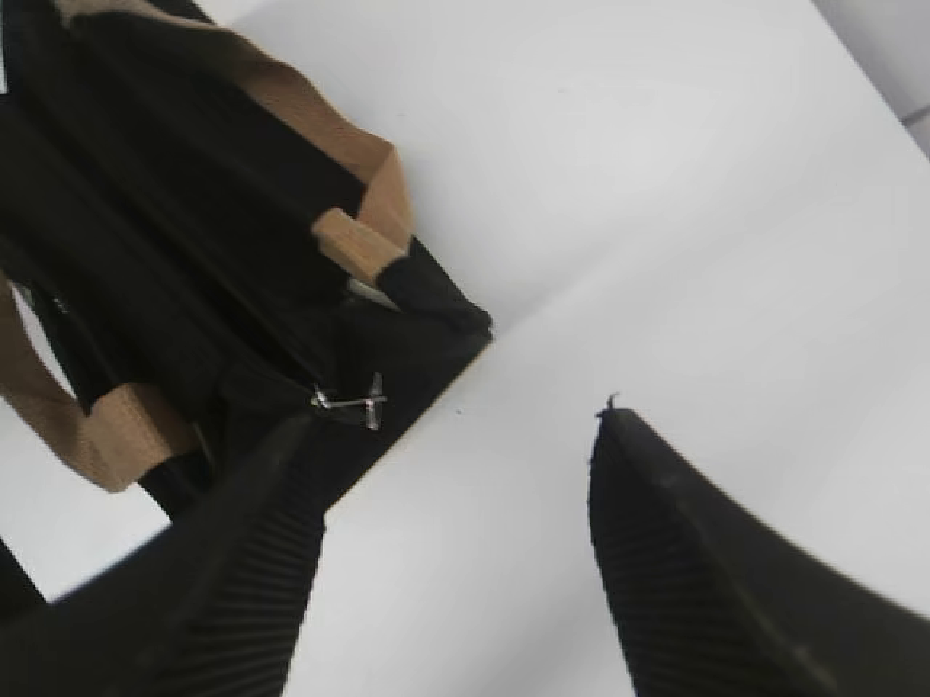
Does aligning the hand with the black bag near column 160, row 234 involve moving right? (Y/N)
N
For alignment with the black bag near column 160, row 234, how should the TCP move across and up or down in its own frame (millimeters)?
138 to the left, 29 down
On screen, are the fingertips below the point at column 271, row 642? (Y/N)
N
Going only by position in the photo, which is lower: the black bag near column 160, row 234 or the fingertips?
the fingertips
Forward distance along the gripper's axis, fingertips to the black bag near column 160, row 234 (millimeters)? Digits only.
229
